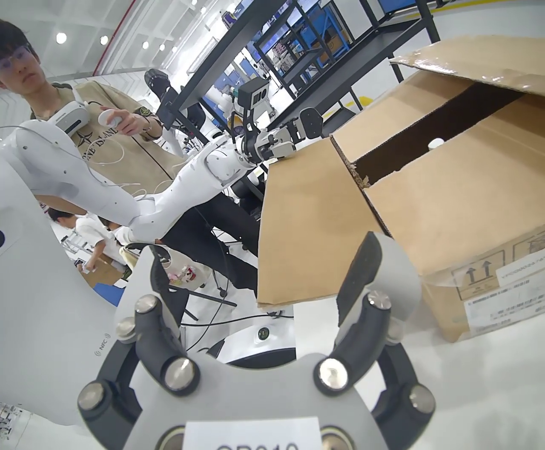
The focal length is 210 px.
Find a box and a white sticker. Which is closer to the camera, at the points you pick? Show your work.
Box: pixel (462, 206), depth ≈ 13.4 cm
White sticker: pixel (282, 433), depth ≈ 4.5 cm
Depths: 4.5 < 13.4
Closer: white sticker
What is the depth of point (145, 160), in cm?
78.4
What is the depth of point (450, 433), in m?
0.172
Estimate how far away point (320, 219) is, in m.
0.221
